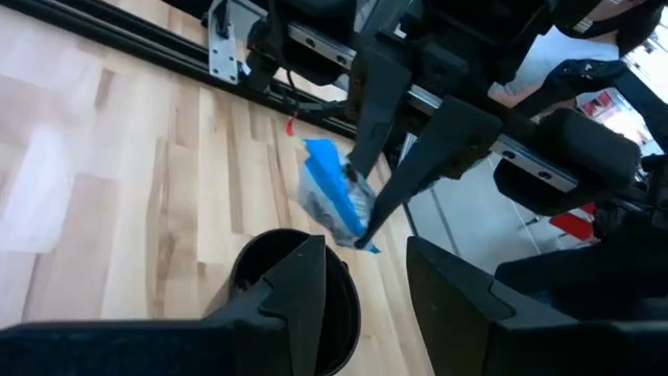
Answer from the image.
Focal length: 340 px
| the black bucket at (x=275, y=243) lateral side vs the fingertips | left |
| gripper advance to level with the black bucket (centimetres) | 22.4 |
